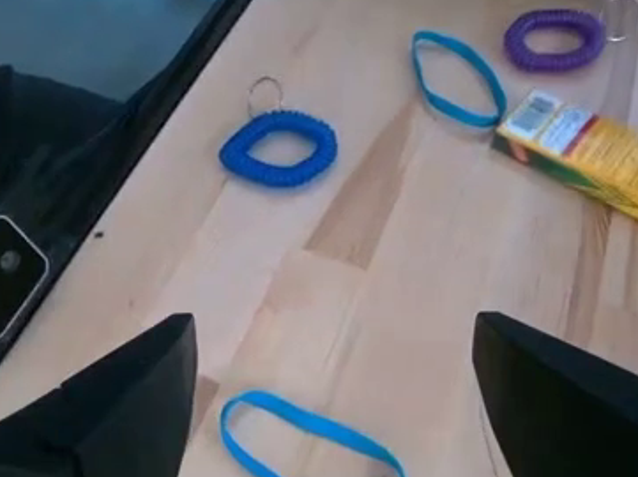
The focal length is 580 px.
[request] If I tell the robot to shift its gripper rightward in the camera frame, will that help it reach the purple coil?
[reply] yes
[request] In a top-to-bottom list of what's in the photo, would the purple coil be placed after the yellow packet at (612, 163)?
[reply] no
[request] If you rotated this photo by 180 degrees, would the yellow packet at (612, 163) be the lower of the two, compared with the purple coil?
[reply] no
